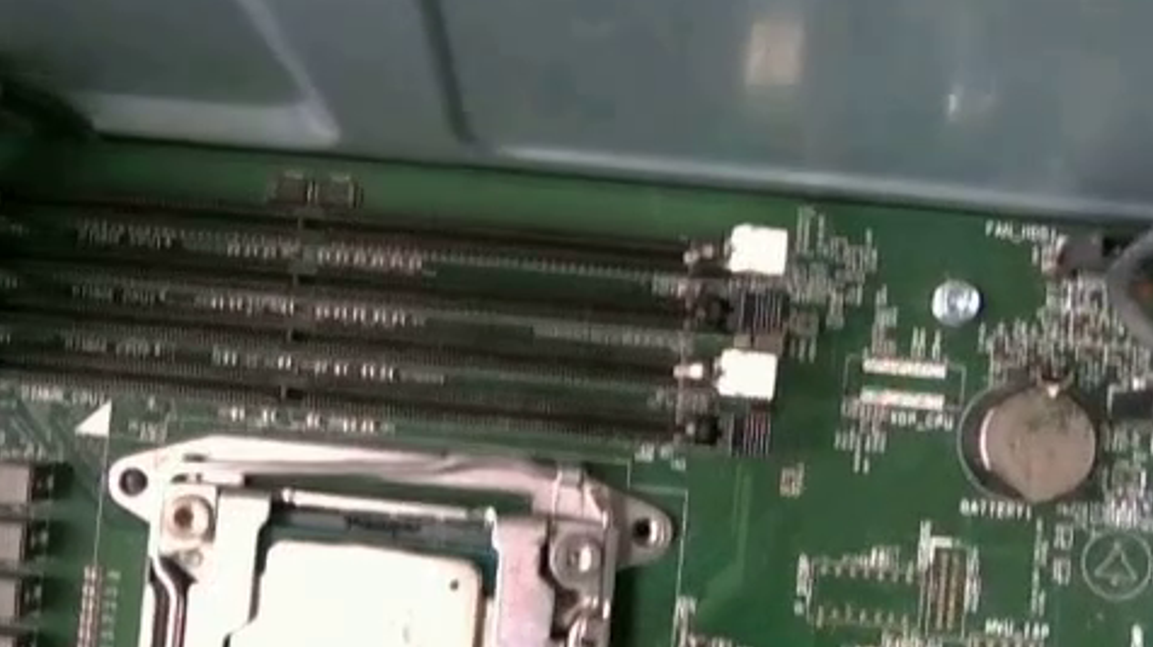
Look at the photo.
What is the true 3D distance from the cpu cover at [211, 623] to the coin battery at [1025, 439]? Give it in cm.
14.6 centimeters
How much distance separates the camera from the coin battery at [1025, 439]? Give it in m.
0.166 meters
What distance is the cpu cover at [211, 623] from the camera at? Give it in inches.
6.7 inches
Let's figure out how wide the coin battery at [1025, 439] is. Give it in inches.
0.9 inches
